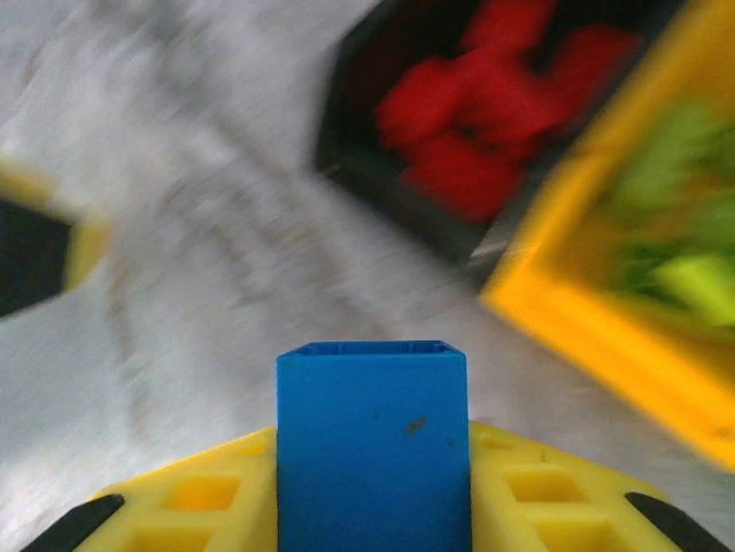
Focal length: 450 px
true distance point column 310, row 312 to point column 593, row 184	153 millimetres.
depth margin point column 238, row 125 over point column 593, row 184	127 millimetres.
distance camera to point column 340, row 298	252 millimetres.
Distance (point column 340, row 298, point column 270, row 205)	77 millimetres.
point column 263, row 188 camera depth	283 millimetres.
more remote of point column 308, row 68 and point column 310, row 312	Point column 308, row 68.
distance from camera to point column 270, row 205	278 millimetres.
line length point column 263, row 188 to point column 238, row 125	55 millimetres.
